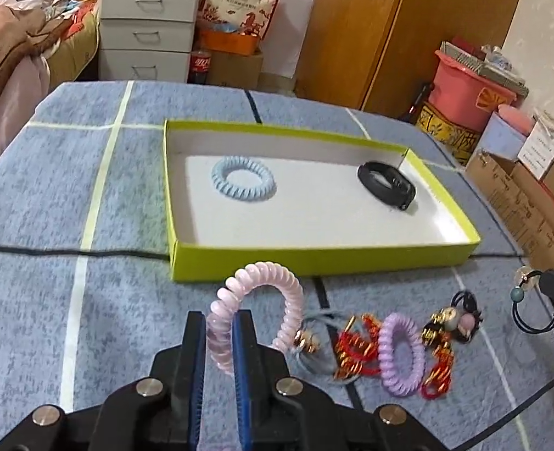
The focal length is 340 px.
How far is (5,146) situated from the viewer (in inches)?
17.97

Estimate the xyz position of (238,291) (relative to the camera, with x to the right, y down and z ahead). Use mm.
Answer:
(-15, 26, 129)

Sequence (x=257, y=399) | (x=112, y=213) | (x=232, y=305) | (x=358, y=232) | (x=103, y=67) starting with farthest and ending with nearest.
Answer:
(x=103, y=67) > (x=358, y=232) > (x=112, y=213) > (x=232, y=305) > (x=257, y=399)

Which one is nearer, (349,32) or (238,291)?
(238,291)

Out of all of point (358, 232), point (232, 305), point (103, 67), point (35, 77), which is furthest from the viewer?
point (103, 67)

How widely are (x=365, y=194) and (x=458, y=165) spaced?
0.262 metres

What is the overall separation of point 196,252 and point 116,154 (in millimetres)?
151

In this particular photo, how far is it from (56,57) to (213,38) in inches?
32.29

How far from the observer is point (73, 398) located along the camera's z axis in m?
0.127

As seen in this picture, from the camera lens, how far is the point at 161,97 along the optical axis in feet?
1.205

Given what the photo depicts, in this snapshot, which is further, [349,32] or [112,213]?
[349,32]

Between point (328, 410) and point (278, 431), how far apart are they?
0.039 ft

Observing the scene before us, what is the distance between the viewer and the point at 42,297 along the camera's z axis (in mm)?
156

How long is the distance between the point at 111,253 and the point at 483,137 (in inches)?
47.31

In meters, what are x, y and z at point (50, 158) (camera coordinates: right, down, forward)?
(-0.194, -0.061, 0.243)

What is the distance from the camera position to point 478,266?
1.017 feet

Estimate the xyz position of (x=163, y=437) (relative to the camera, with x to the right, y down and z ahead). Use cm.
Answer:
(-2.2, 4.4, 5.7)

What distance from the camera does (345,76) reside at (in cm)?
125.2

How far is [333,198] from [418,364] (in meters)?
0.164

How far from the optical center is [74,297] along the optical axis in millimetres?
165

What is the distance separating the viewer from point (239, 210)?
0.852 feet

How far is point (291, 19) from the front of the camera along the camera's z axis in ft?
5.255

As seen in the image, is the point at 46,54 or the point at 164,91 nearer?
the point at 164,91
